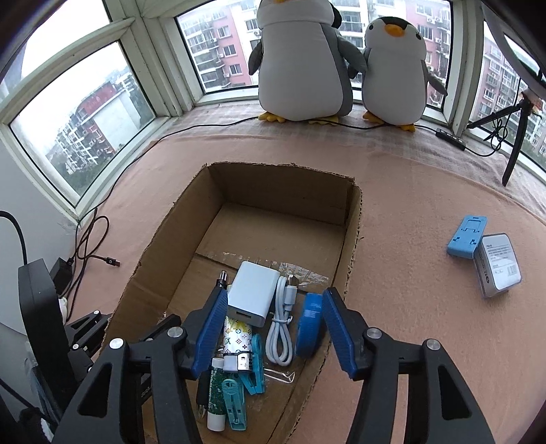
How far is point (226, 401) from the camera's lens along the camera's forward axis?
0.409ft

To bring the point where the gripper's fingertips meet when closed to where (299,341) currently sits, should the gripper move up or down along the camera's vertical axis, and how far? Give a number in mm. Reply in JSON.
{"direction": "down", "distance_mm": 34}

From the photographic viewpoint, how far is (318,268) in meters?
0.20

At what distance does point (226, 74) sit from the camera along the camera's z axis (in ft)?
1.46

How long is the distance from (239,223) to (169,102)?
50.8cm

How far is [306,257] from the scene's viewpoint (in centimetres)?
20.4

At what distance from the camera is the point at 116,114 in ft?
1.22

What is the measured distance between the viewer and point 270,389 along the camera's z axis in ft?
0.47

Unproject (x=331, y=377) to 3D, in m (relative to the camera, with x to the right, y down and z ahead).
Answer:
(0.049, 0.121, 0.148)

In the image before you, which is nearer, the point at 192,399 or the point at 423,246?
the point at 192,399

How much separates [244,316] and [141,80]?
0.65 meters

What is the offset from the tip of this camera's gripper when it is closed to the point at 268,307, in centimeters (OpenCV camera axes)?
(-0.5, 1.8, 2.8)

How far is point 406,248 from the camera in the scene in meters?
0.19

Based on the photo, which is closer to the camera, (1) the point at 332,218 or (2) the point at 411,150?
(1) the point at 332,218

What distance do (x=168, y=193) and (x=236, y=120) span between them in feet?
0.73

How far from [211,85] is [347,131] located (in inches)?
17.26

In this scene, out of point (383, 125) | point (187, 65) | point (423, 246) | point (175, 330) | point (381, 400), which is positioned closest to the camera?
point (381, 400)

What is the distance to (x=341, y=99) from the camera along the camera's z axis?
295 millimetres

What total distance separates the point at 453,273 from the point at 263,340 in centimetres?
21.0

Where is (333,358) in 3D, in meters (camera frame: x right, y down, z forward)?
(0.051, 0.105, 0.157)

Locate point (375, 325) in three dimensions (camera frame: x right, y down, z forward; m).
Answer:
(0.092, 0.080, 0.163)

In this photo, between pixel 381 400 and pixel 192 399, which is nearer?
pixel 381 400

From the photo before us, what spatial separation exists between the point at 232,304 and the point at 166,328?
0.08m

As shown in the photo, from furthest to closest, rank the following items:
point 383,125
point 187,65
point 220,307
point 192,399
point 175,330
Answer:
point 187,65, point 383,125, point 192,399, point 220,307, point 175,330

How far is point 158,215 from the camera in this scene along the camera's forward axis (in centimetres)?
28.8

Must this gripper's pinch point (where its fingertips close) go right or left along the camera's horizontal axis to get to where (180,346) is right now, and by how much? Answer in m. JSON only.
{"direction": "left", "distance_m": 0.038}

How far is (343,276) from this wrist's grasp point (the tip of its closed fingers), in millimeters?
51
